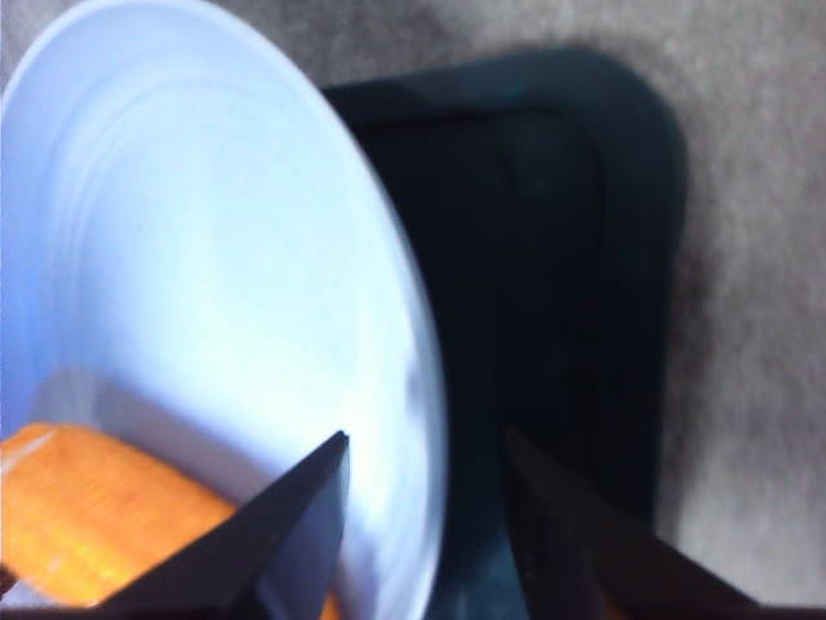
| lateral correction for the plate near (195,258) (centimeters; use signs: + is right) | -6.7 |
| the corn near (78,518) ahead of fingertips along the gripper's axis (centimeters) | 2.8 |
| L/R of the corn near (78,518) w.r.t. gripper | left |
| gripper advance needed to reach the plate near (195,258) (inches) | 2.4 |
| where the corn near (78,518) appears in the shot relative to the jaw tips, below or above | below |
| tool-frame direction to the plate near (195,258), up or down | up |
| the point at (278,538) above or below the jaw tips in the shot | below |
